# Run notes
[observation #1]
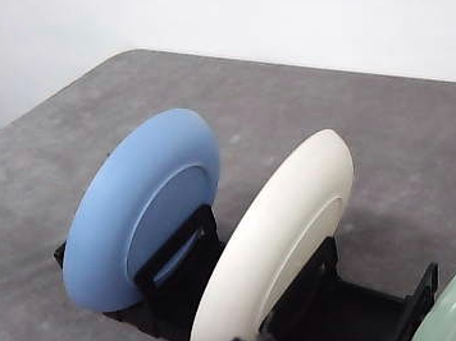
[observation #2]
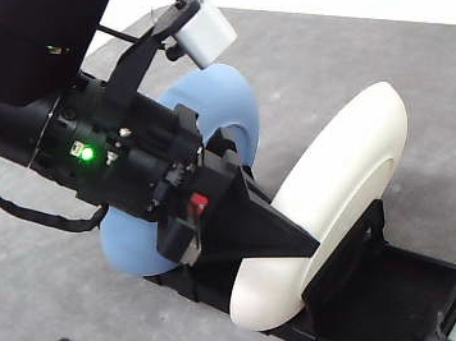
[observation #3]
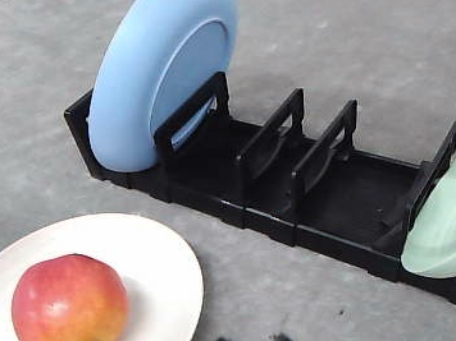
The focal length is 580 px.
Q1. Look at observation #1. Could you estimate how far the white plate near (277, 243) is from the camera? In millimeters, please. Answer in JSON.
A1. {"result_mm": 357}

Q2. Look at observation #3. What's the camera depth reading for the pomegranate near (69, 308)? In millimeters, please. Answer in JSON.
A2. {"result_mm": 383}

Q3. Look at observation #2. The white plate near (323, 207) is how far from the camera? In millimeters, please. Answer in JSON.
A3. {"result_mm": 333}

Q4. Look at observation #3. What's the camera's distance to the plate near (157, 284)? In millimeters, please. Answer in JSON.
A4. {"result_mm": 464}

